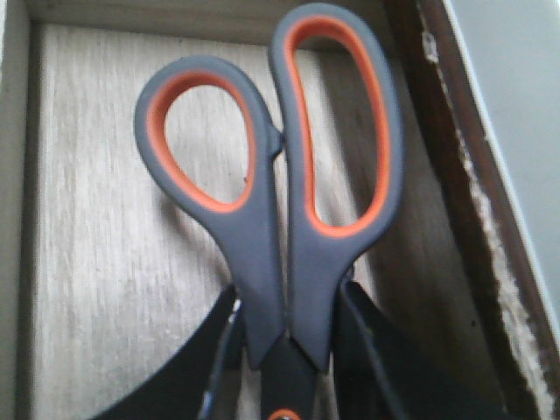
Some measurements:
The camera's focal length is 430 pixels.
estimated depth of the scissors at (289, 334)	9.4 centimetres
